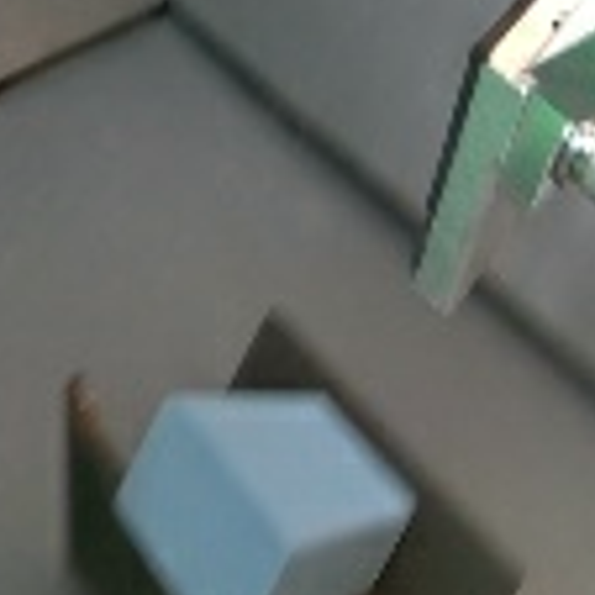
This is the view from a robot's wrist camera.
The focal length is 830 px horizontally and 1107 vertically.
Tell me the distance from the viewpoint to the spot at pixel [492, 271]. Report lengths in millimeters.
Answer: It's 419 mm away.
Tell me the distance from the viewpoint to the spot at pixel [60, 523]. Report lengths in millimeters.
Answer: It's 310 mm away.
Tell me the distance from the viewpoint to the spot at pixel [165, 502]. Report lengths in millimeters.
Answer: It's 234 mm away.
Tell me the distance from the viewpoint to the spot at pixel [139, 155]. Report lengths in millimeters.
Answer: It's 439 mm away.
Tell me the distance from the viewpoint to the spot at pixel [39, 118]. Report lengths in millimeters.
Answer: It's 440 mm away.
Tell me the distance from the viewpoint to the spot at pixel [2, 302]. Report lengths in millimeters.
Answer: It's 363 mm away.
